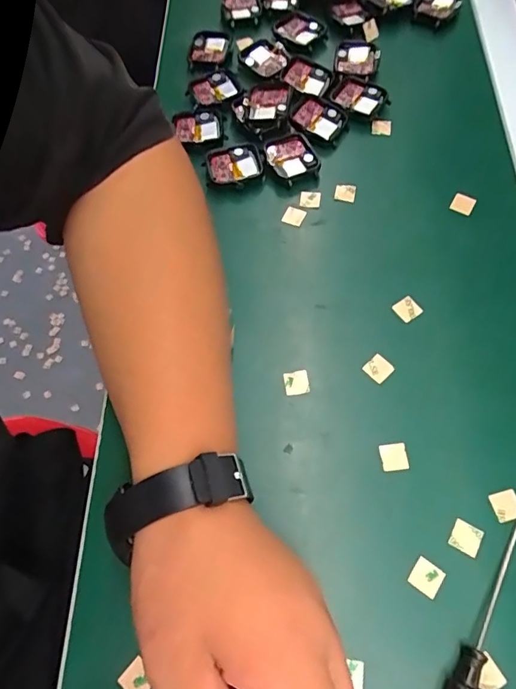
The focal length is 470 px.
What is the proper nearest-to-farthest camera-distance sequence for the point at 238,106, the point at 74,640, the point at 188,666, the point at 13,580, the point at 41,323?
1. the point at 188,666
2. the point at 74,640
3. the point at 13,580
4. the point at 238,106
5. the point at 41,323

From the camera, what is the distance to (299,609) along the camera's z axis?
7.52 inches

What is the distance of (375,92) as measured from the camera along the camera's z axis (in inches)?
15.49

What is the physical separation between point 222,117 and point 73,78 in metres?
0.172

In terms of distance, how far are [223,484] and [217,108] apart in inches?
12.71

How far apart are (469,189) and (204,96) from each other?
235 millimetres

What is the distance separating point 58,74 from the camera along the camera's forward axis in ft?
0.783

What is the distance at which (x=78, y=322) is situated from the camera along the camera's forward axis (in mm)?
1155

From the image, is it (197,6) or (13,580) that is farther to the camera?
(197,6)

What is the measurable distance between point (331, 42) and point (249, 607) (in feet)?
1.494

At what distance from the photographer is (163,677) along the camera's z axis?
0.184 m

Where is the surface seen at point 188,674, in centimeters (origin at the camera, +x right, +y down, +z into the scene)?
(-2.7, 12.8, 18.1)

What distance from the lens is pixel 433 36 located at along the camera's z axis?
1.422 feet

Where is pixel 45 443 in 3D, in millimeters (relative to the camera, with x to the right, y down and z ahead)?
(-201, 93, 441)

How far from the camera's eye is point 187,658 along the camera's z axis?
0.182 metres

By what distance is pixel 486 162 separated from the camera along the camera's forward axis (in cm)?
37.3

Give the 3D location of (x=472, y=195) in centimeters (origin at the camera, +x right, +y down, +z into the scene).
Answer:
(16.3, -11.4, 35.5)

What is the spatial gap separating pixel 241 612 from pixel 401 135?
36.3 cm

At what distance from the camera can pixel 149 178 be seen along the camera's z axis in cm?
27.0

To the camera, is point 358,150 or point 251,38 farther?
point 251,38

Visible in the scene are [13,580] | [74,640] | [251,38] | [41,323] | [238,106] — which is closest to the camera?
[74,640]

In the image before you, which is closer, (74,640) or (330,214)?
(74,640)

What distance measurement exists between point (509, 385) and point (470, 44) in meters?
0.314
